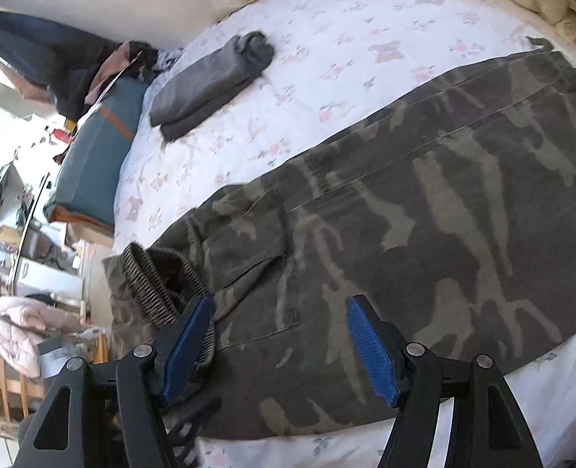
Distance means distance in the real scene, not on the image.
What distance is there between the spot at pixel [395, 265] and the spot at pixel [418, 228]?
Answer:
1.5in
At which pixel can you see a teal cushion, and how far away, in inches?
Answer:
[97, 154], 22.9in
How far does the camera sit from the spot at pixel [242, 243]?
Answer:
11.9in
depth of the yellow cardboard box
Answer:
no yellow cardboard box visible
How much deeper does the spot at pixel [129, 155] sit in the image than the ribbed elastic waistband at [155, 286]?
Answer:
15.3in
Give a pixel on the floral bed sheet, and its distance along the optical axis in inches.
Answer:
[329, 34], 14.1in
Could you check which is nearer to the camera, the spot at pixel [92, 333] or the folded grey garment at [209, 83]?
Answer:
the folded grey garment at [209, 83]
